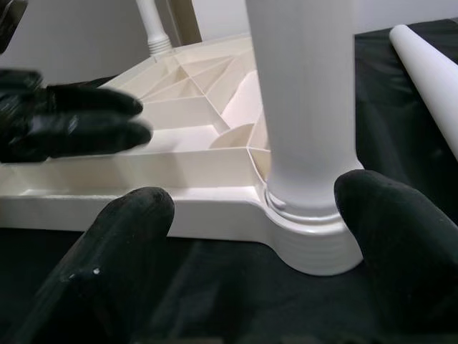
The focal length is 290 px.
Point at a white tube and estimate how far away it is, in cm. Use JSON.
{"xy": [303, 37], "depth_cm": 10.0}
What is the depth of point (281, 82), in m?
0.110
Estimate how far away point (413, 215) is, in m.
0.066
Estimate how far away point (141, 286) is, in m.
0.071
